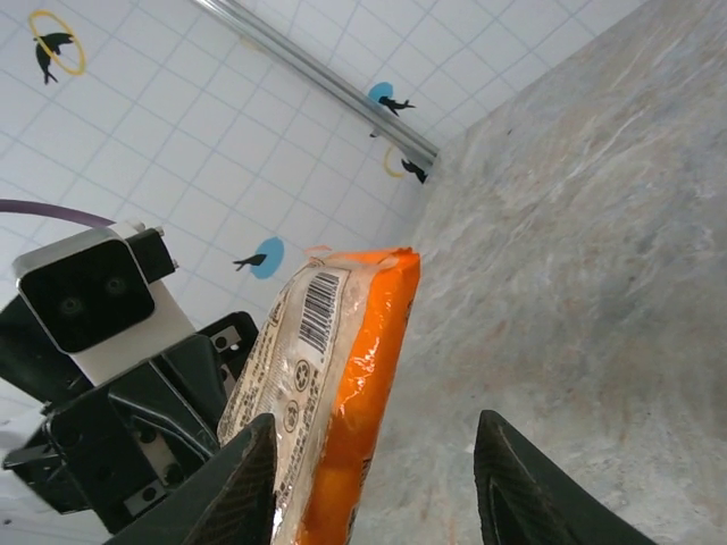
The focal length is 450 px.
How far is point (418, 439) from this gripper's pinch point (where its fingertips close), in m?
0.386

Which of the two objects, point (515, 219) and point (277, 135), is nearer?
point (515, 219)

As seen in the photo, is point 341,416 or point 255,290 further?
point 255,290

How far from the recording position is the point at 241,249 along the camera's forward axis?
0.808 metres

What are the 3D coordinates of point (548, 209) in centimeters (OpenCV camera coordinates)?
(18.9, -6.7, 46.5)

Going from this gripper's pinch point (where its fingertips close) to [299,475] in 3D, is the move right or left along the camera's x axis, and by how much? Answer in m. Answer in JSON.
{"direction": "left", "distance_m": 0.017}

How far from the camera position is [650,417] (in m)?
0.260

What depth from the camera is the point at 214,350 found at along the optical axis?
7.67 inches

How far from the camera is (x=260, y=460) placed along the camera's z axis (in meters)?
0.080

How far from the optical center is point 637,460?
0.254 meters

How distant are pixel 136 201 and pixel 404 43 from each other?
0.528m

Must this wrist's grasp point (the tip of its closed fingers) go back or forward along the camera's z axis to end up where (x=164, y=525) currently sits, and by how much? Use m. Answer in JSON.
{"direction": "back", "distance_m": 0.040}

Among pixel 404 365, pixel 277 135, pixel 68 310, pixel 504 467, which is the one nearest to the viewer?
pixel 504 467

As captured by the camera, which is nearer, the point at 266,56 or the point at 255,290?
the point at 255,290

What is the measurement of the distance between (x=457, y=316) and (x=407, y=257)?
43.8 centimetres

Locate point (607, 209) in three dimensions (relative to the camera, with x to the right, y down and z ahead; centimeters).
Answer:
(20.9, -5.6, 38.6)

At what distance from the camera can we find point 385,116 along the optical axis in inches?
36.46

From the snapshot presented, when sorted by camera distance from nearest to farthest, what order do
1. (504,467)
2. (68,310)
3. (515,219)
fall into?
(504,467)
(68,310)
(515,219)

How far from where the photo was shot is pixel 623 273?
334mm

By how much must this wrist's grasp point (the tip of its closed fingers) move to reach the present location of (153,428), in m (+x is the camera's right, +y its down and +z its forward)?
(-0.092, 0.031, 0.090)

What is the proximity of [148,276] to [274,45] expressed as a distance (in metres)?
0.789

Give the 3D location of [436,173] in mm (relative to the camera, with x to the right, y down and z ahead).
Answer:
(134, -194, 862)

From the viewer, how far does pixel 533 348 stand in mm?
378

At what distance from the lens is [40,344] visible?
9.61 inches

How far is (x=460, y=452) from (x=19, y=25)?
2.984ft

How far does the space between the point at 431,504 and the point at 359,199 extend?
0.638 metres

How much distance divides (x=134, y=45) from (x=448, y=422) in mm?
812
